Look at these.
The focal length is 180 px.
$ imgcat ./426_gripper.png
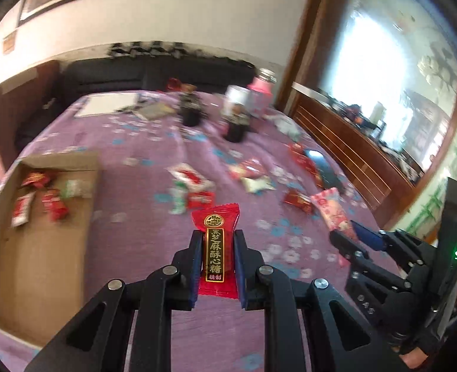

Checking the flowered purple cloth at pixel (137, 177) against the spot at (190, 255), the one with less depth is the spot at (190, 255).
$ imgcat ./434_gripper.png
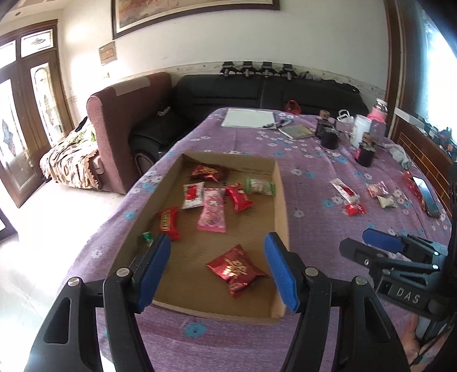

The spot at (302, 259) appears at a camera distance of 23 centimeters.
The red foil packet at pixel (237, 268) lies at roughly 20 centimeters from the camera.
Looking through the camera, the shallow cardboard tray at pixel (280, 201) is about 28 centimeters away.
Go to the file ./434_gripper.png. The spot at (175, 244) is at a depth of 24 centimeters.
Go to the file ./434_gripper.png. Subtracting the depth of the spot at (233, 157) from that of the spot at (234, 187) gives -6 centimeters.
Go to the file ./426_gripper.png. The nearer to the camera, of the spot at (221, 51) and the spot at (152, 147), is the spot at (152, 147).
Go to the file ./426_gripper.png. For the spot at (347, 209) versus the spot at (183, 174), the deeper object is the spot at (347, 209).
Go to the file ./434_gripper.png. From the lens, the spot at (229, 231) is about 27 centimeters away.
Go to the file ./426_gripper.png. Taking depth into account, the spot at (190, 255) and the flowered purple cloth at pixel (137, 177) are 24 centimeters apart.
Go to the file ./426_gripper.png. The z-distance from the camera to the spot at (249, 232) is 26 centimeters.
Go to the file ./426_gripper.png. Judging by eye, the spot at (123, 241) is 20 centimeters from the camera.
